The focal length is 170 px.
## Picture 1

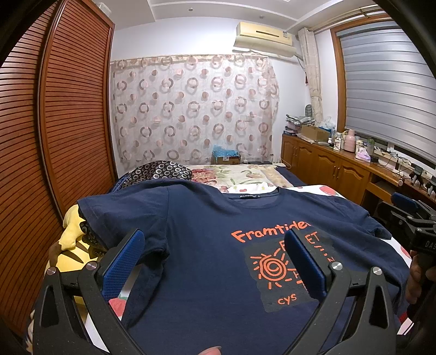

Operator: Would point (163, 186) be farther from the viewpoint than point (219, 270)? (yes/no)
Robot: Yes
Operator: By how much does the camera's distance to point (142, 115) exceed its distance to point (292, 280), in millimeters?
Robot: Estimated 1691 mm.
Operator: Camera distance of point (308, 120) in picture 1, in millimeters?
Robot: About 1873 mm.
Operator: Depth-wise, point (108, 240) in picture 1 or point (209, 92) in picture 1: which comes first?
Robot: I'd say point (108, 240) in picture 1.
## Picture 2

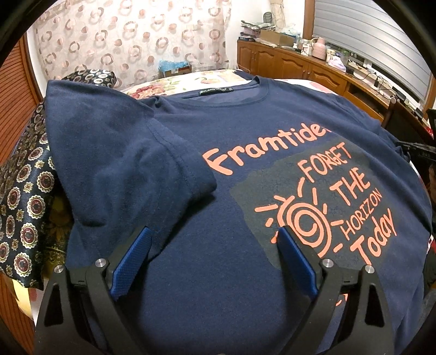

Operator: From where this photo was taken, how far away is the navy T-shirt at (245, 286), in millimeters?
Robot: Approximately 95 mm.
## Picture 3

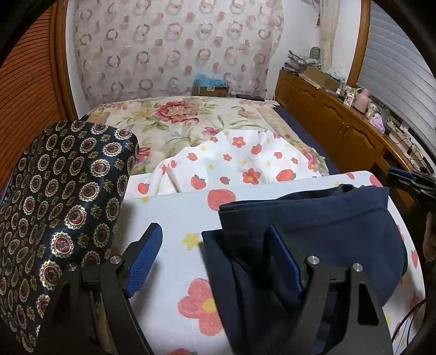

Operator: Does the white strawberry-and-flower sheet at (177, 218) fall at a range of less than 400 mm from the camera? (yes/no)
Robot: Yes
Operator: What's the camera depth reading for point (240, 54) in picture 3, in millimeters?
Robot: Its depth is about 1402 mm.
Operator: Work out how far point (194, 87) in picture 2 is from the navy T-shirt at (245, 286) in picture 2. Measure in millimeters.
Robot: 1086 mm
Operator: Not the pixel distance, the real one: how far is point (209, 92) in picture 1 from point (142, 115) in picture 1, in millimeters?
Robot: 897 mm
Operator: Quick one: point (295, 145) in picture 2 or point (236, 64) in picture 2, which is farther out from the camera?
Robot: My answer is point (236, 64) in picture 2.
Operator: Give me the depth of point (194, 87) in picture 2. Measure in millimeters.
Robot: I'd say 937 mm.
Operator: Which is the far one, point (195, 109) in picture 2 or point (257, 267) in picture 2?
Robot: The more distant is point (195, 109) in picture 2.
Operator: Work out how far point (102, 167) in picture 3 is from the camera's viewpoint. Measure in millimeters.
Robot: Close to 97 mm.
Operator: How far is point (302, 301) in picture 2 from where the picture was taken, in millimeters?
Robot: Close to 84 mm.
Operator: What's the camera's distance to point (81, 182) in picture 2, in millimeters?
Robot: Close to 93 mm.
